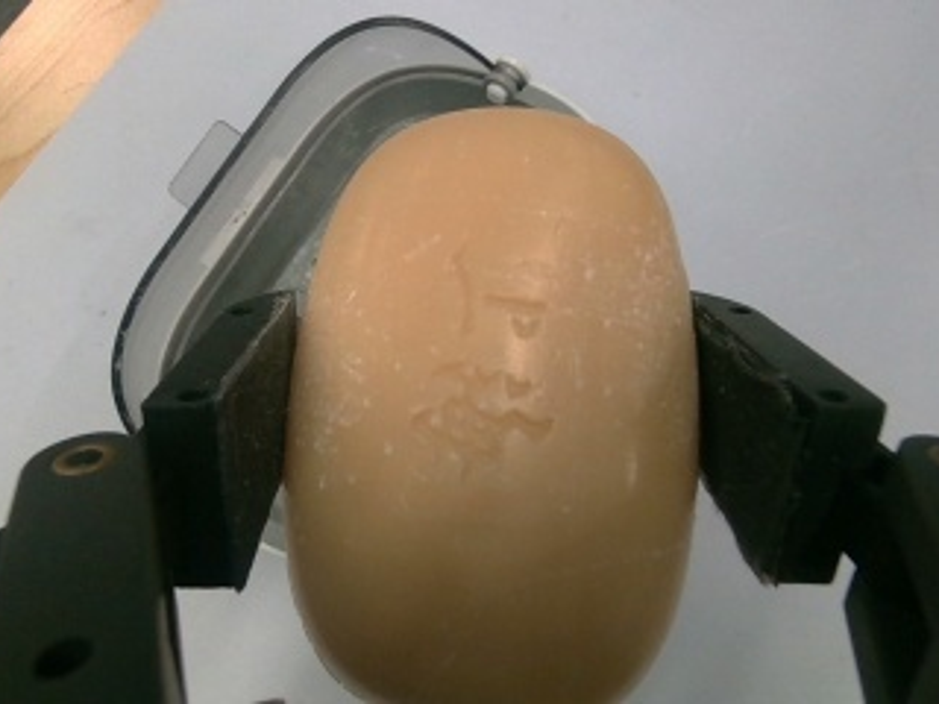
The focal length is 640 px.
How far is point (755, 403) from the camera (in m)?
0.08
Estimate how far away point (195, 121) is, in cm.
21.2
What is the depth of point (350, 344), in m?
0.08
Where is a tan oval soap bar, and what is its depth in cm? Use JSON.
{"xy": [491, 470], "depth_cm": 7.3}
